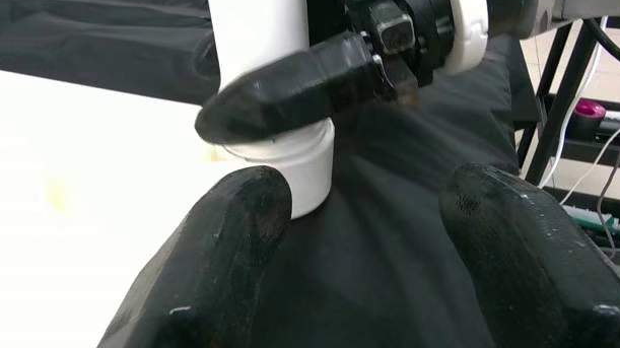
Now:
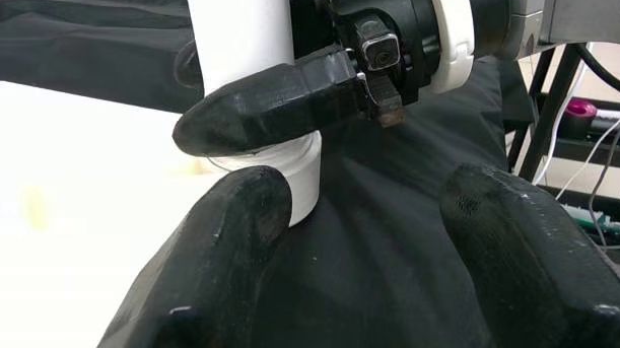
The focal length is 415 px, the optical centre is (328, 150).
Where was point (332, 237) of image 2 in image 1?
[341, 232]
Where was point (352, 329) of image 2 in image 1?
[362, 322]
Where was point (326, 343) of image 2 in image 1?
[335, 336]
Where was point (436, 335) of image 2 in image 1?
[446, 329]
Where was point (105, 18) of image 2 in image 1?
[115, 18]
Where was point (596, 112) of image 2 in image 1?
[604, 113]
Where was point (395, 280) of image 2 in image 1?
[404, 274]
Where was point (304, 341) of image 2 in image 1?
[314, 333]
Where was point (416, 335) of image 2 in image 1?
[426, 328]
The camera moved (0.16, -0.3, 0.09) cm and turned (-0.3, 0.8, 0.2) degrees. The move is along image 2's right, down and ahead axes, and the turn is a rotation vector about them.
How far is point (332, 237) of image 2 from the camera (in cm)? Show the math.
Match in image 1: (341, 232)
Lens distortion: small
With the camera's turn undone = (341, 232) rotated by (0.3, -0.8, -0.2) degrees = (335, 230)
Disparity in y = 230 - 237 = -7 px, too small to triangulate
Depth by eye: about 18.0 cm
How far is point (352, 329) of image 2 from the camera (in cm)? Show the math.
Match in image 1: (362, 322)
Lens distortion: small
With the camera's turn undone = (362, 322) rotated by (0.3, -0.8, -0.2) degrees = (357, 319)
Disparity in y = 319 - 329 = -10 px
Pixels from centre = 319 - 150 = 169 px
Depth = (focal length * move down - pixels from centre * move ahead) / disparity = (415 * (-0.3) - 169 * 0.09) / (-10) = (-124.5 - 15.21) / (-10) = -139.71 / (-10) = 14.0 cm
